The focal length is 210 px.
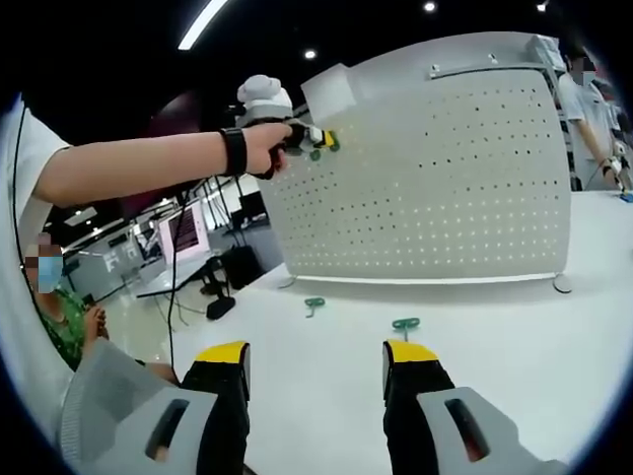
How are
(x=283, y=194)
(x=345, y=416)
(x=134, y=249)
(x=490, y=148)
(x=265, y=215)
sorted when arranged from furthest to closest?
(x=134, y=249) > (x=265, y=215) > (x=283, y=194) > (x=490, y=148) > (x=345, y=416)

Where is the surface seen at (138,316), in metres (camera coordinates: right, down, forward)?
(-3.018, 1.298, 2.509)

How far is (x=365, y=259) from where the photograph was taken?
1.506 feet

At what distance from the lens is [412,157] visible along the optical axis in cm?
32.4

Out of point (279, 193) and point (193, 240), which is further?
point (193, 240)

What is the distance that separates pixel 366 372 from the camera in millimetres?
238

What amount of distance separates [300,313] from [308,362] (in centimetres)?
15.4

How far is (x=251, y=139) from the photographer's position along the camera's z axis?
251 mm

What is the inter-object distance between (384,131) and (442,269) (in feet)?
0.91

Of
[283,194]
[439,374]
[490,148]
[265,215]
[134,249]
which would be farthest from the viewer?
[134,249]

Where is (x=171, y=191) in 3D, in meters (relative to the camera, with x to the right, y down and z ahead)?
(-0.558, -0.183, 0.680)

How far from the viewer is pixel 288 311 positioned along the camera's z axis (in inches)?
18.06

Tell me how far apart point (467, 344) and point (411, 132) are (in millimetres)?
339

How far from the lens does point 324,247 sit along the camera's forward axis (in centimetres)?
51.9

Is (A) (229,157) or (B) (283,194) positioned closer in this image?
(A) (229,157)

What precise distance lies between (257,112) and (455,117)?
1.012 feet

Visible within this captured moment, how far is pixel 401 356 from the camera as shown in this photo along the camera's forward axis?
8.2cm

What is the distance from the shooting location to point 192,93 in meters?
0.55

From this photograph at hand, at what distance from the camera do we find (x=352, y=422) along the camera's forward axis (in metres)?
0.17

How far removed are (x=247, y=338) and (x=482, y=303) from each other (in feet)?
1.47

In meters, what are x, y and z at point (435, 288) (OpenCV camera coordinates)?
(0.230, 0.097, 0.360)

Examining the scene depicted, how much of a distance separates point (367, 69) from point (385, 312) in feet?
10.13

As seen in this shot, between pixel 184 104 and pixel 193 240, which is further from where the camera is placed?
pixel 193 240
